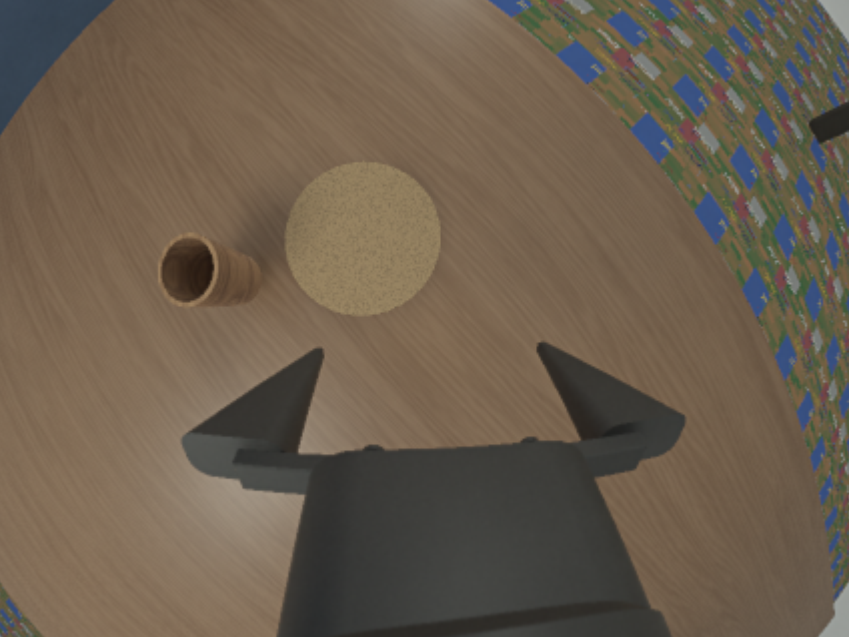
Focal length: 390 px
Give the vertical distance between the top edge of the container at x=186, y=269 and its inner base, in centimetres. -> Around 5.7 centimeters.
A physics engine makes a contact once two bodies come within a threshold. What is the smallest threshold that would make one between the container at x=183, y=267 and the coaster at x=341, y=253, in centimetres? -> Around 2.0 centimeters.
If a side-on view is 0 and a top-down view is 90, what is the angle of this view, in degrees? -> Around 87 deg.
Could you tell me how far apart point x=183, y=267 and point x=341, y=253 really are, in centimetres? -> Around 9.4 centimeters.
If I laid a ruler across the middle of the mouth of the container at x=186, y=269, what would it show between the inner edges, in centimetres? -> Around 3.2 centimeters.
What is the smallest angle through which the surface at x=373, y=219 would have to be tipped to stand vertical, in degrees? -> Around 90 deg.
